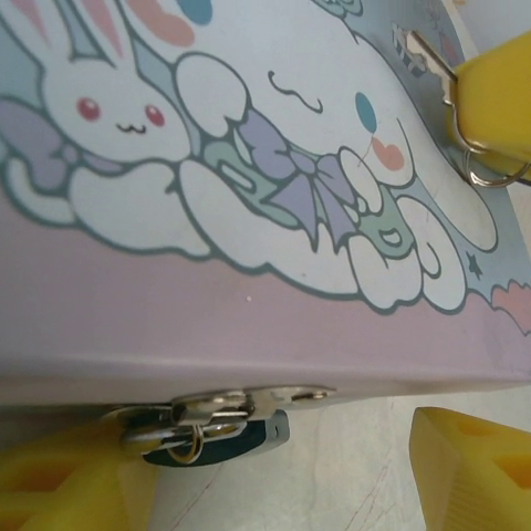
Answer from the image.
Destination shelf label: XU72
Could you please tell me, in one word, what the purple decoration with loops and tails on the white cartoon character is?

Bow

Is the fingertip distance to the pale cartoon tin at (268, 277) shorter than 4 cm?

Nope

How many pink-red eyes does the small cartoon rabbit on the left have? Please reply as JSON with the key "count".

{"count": 2}

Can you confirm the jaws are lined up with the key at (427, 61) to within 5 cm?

Nope

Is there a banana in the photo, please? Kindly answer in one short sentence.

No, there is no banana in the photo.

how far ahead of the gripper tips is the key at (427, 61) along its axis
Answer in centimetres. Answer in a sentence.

It's 2.9 cm.

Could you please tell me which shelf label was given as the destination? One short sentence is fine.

The destination shelf label is XU72.

